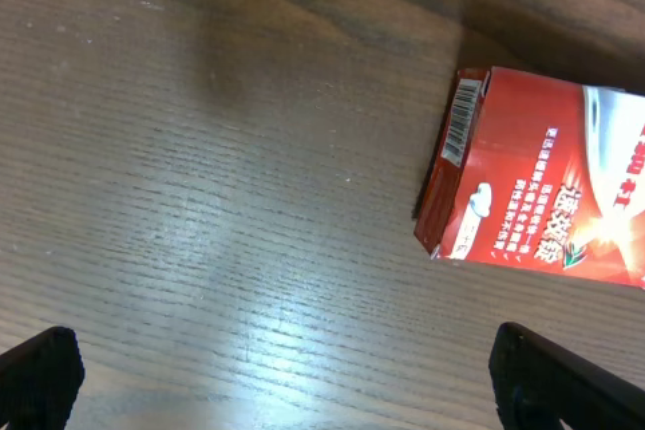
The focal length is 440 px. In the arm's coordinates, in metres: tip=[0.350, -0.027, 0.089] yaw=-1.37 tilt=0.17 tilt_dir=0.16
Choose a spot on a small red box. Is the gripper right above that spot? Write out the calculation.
Small red box: pixel (568, 170)
Spot straight below the gripper: (271, 205)
Error right in the picture: about 0.103 m
Error up in the picture: about 0.026 m
Picture right, in the arm's axes = (cos(yaw), sin(yaw)) = (cos(-1.37), sin(-1.37)) = (0.199, -0.980)
Picture up, in the arm's axes = (-sin(yaw), cos(yaw)) = (0.980, 0.199)
Move = error right * picture right + error up * picture up = 0.103 * (0.199, -0.980) + 0.026 * (0.980, 0.199) = (0.046, -0.096) m
Goal = tip + move = (0.350, -0.027) + (0.046, -0.096) = (0.396, -0.123) m
Length of the move = sqrt(0.046^2 + (-0.096)^2) = 0.106 m
Lined up (within 0.02 m)? 0.106 >= 0.02, so no
